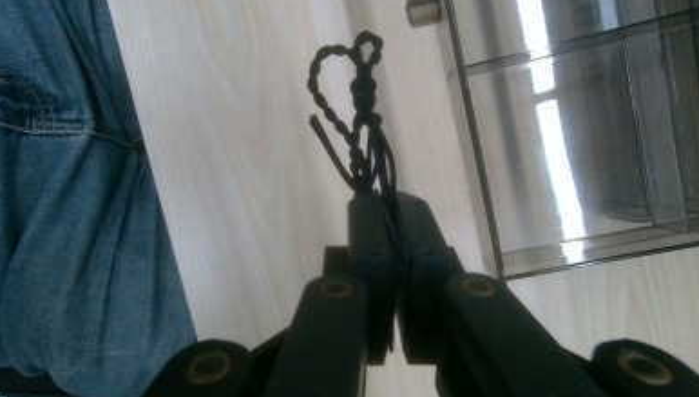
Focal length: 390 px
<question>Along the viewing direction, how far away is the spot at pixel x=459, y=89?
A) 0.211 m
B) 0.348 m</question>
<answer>A</answer>
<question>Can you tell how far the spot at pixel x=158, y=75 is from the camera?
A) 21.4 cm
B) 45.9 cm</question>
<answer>A</answer>
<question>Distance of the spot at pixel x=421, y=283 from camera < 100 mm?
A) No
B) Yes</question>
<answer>B</answer>
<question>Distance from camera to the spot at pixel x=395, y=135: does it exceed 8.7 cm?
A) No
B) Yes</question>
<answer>B</answer>
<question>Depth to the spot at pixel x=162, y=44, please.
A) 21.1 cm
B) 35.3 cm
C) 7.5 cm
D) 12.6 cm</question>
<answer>A</answer>
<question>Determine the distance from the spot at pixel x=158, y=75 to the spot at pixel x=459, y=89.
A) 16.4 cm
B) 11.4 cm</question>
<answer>A</answer>
